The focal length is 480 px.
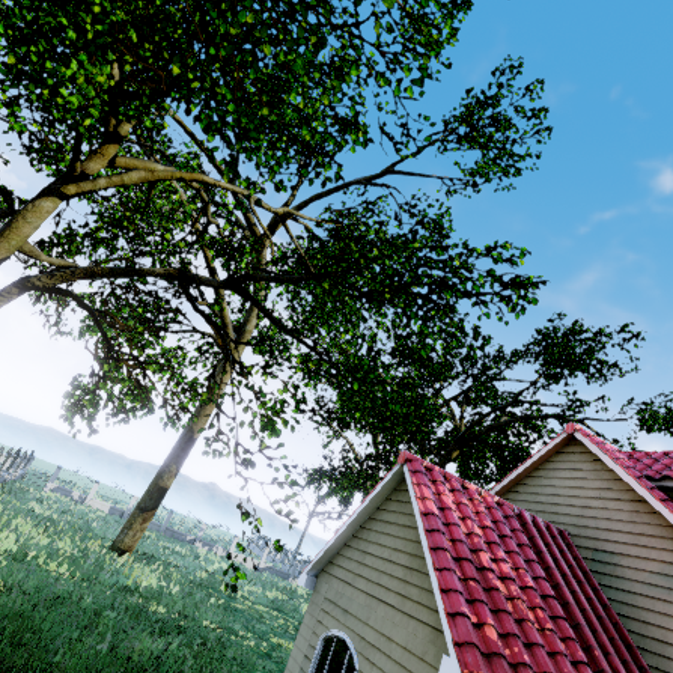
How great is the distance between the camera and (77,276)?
29.1 feet

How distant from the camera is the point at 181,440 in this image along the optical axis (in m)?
26.1

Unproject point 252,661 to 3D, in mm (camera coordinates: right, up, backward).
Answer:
(-2754, -10826, -16826)

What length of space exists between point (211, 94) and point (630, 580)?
504 inches

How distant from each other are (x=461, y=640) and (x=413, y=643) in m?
1.49

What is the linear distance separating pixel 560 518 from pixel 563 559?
1788 millimetres

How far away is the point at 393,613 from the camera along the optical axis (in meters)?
9.53

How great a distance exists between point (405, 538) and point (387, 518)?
101cm

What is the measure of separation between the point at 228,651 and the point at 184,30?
18207 mm

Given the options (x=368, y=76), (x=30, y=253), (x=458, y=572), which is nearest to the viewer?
(x=458, y=572)

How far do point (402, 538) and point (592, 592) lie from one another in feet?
14.9

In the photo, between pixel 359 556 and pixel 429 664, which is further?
pixel 359 556

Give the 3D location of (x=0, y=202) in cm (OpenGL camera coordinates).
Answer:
(-908, 370, -1347)

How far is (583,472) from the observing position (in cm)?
1312

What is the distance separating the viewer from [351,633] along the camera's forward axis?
10445mm

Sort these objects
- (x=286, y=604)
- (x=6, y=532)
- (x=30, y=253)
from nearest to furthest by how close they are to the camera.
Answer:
(x=30, y=253)
(x=6, y=532)
(x=286, y=604)

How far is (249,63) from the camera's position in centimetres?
868

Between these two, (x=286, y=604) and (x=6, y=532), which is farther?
(x=286, y=604)

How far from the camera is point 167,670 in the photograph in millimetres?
11927

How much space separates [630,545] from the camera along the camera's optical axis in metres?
11.1

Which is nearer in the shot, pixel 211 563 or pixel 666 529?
pixel 666 529

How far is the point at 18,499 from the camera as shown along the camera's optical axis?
30143 mm

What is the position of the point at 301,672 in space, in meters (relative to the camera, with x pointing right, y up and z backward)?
(-0.75, -7.65, -11.46)
